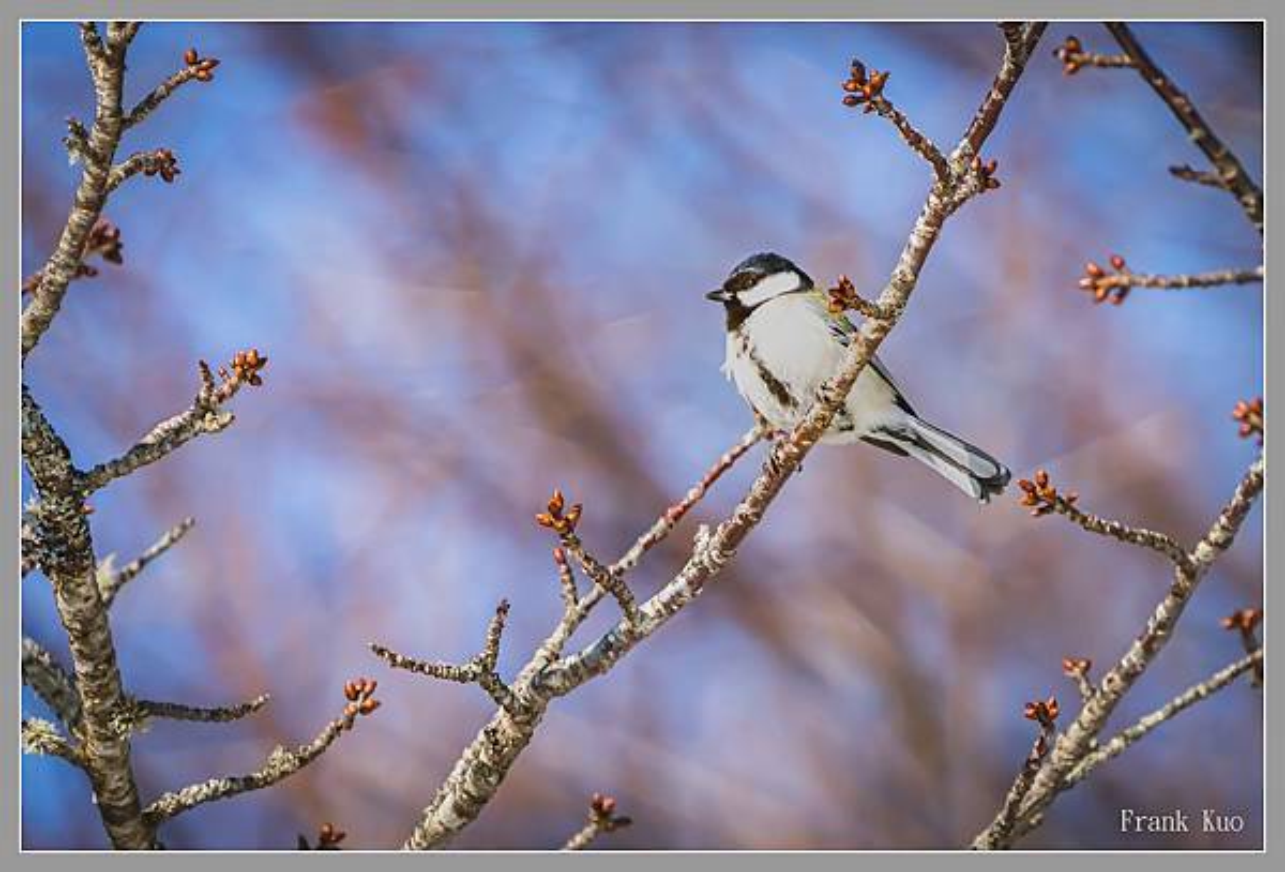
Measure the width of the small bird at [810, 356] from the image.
~0.047 metres
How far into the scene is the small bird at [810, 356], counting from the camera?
~0.732 metres
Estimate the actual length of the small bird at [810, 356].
~0.130 metres
